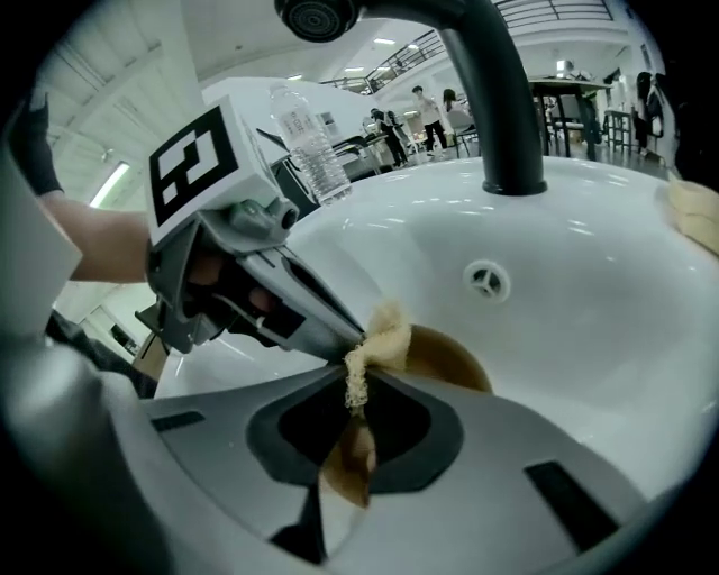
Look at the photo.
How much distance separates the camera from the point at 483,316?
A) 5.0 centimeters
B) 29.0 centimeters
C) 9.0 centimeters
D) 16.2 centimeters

C

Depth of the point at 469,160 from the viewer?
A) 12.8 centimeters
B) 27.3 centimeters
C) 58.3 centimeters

A

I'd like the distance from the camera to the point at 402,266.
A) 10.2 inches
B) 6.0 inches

B

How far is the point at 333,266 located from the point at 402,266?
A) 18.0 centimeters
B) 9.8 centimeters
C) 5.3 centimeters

B

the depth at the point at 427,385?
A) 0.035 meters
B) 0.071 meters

B

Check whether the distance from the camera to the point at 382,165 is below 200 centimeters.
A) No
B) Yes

B

